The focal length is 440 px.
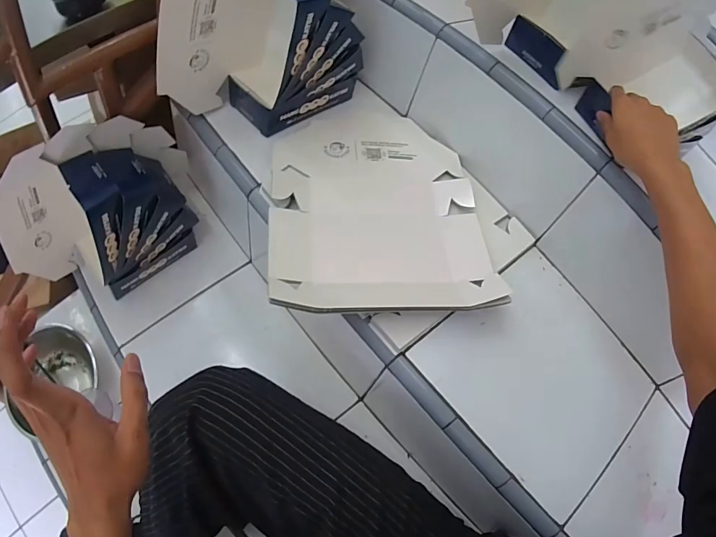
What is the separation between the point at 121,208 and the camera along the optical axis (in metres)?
0.541

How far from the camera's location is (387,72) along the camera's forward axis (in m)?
0.706

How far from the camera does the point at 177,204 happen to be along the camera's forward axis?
24.77 inches

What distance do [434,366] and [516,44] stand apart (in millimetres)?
464

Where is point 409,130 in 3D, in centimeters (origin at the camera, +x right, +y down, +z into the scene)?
(7.9, -22.3, 68.7)

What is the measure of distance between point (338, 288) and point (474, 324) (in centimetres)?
18.2

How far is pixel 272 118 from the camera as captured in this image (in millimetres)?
621

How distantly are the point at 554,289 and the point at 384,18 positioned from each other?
505 millimetres

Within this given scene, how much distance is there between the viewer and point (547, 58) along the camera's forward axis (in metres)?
0.522

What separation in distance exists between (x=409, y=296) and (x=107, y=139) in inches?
19.42

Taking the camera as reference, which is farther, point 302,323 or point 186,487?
point 302,323

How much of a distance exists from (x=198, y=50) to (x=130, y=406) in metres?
0.499

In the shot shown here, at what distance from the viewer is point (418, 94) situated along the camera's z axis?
67.9 centimetres

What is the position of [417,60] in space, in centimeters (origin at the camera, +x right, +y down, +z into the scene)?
(8.6, -32.7, 63.5)

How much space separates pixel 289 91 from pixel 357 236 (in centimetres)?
23.8

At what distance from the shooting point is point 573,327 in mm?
589

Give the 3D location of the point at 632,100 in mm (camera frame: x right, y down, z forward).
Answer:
(303, -200, 407)

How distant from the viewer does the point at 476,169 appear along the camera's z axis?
66.4cm

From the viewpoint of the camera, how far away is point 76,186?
1.660ft
